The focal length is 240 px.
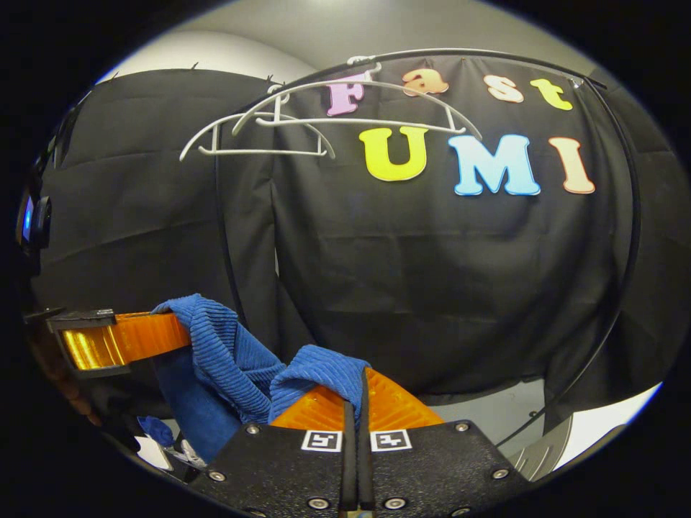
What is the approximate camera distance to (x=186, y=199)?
72.8 centimetres

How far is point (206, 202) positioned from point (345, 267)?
69.3 cm

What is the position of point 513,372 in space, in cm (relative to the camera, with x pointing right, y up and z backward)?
(85.7, -65.9, -81.4)

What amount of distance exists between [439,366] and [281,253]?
1.02 meters

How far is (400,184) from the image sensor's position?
0.87 metres

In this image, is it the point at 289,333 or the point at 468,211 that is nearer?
the point at 468,211

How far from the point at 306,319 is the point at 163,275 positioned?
0.76m

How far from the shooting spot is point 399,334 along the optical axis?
3.248 ft

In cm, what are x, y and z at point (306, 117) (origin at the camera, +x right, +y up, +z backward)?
(-21.3, 84.6, -99.5)

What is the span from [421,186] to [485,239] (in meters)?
0.34

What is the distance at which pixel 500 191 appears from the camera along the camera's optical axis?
0.70 meters

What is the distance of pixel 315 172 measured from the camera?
1.02 metres

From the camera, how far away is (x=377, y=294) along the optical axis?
99.4cm

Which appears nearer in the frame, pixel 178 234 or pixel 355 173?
pixel 178 234

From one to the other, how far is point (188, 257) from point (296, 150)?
2.444ft

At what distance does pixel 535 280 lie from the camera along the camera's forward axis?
0.69m

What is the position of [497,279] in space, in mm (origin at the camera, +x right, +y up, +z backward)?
(597, -89, -769)

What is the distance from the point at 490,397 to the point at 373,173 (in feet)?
4.59

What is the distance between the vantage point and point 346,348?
111.0cm

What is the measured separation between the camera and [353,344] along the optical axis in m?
1.09
